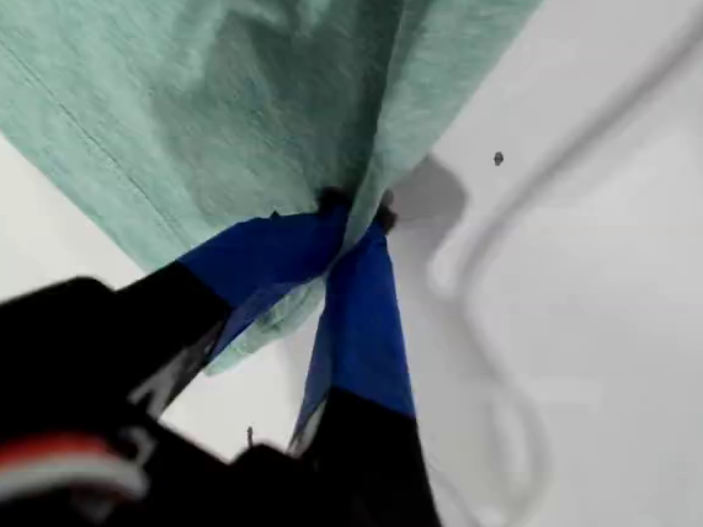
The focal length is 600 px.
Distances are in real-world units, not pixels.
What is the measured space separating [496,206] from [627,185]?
2.6cm

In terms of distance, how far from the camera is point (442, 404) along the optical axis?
176 mm

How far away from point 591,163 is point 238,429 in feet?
0.52

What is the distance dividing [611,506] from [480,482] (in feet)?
0.12

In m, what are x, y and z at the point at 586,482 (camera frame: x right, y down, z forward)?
(0.067, 0.062, 0.176)

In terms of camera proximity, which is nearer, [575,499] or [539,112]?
[539,112]

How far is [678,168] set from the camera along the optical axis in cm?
11.9

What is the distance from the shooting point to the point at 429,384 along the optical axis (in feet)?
0.57

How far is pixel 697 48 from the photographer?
0.355 feet

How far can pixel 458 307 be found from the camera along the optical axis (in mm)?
154

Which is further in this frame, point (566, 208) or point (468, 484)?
point (468, 484)

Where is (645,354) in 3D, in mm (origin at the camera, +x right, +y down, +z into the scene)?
(69, 21, 145)

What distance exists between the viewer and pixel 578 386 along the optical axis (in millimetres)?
156

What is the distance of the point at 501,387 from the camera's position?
16.5cm

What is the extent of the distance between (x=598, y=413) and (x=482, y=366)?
0.03 m

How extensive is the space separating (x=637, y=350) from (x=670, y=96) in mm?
61

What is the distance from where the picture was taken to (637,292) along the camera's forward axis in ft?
0.45

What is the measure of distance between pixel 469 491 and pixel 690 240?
107mm

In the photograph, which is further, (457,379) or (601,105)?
(457,379)

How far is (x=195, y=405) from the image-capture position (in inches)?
8.92

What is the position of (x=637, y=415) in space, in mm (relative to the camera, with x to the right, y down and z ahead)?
(72, 38, 156)
